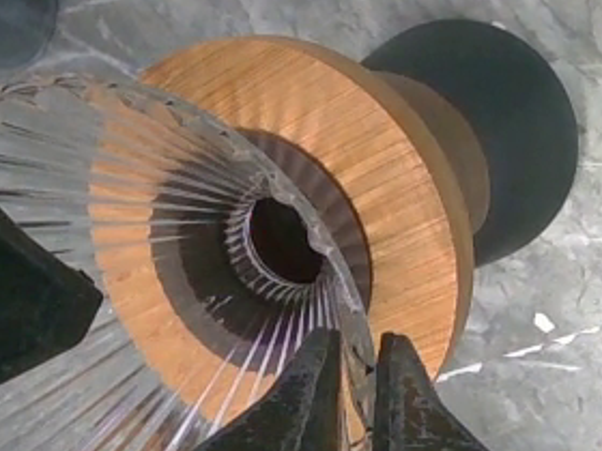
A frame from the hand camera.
Find the difference in distance from the camera, the spot at pixel 523,376 versus the spot at pixel 226,286. Answer in inches.
Close to 4.3 inches.
How far back from the lens is the spot at pixel 332,16 (inches)?
It's 13.0 inches away.
dist the dripper at 213,207 to the spot at pixel 332,16 (inches)?
~5.6 inches
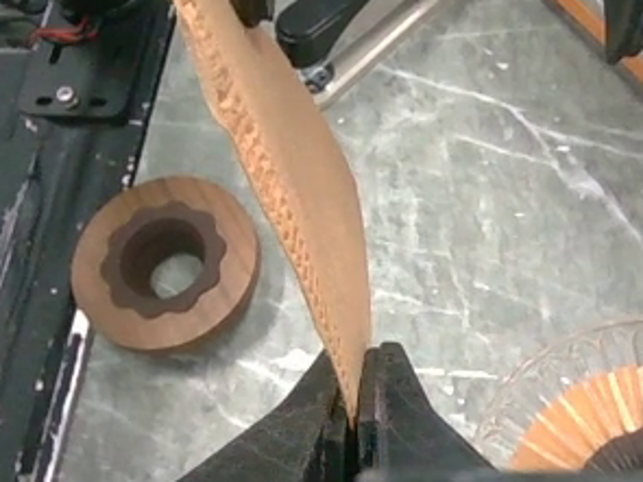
Find the difference in distance from the camera, the spot at pixel 88,212 versus the spot at pixel 295,452. Answer in inches.
Close to 16.5 inches.
How far back from the lens is the spot at pixel 42,454 (inches)?
It's 17.8 inches away.
dist the spot at pixel 474,391 to the spot at pixel 88,212 (inches)?
~9.7 inches
